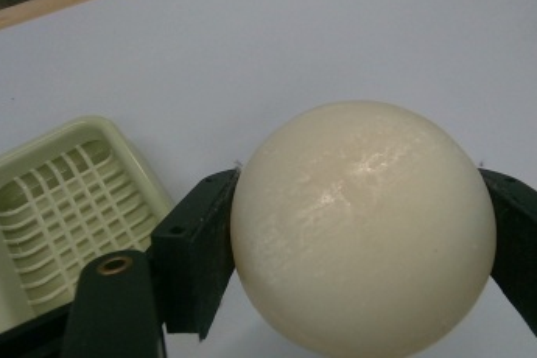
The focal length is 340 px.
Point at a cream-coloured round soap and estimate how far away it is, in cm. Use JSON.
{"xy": [363, 221], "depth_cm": 7.1}
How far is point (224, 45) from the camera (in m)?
0.282
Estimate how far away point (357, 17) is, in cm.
30.3
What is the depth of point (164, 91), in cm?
25.6
